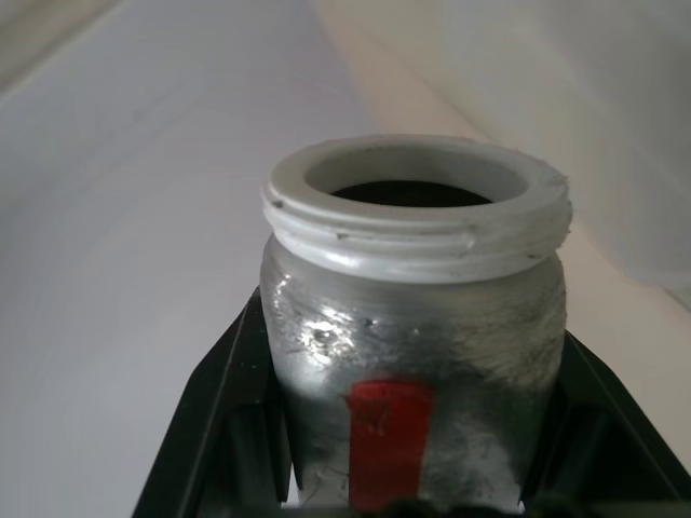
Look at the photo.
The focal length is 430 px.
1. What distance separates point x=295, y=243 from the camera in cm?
5.6 centimeters.
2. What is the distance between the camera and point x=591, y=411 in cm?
6.0 centimeters.
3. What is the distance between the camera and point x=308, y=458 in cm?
6.5 centimeters.
